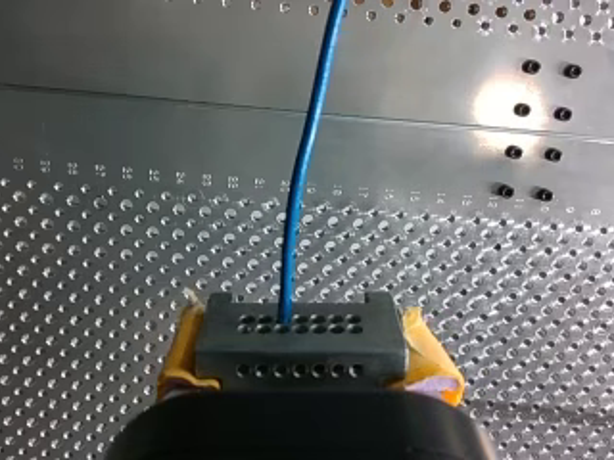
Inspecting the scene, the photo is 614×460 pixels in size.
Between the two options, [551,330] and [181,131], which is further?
[551,330]

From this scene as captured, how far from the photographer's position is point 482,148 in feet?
1.433

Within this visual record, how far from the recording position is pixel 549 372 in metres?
0.492

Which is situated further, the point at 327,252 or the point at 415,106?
the point at 327,252

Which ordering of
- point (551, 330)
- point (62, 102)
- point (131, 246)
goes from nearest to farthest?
1. point (62, 102)
2. point (131, 246)
3. point (551, 330)

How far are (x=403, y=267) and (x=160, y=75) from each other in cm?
23.5

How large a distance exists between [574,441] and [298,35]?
0.416m

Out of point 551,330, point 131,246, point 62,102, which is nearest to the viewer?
point 62,102

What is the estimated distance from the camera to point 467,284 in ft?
1.533

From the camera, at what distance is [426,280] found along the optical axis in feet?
1.535

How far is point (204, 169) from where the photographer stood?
1.425ft

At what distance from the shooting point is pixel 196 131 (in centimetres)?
42.6

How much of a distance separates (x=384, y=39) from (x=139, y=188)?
0.210 m

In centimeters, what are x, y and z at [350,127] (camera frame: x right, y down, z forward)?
(3.2, -7.6, 42.9)

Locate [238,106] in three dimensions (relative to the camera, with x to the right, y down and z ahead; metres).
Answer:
(-0.050, -0.090, 0.423)

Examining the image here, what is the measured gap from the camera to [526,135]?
43.5 cm

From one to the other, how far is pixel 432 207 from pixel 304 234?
0.332 feet

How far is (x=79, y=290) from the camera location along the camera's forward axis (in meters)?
0.458

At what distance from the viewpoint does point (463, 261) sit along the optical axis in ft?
1.514

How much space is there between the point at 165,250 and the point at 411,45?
0.782 feet

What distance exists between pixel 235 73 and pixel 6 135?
0.571ft

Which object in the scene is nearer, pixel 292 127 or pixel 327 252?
pixel 292 127

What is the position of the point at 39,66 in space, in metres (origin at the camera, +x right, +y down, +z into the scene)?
(-0.190, -0.116, 0.410)
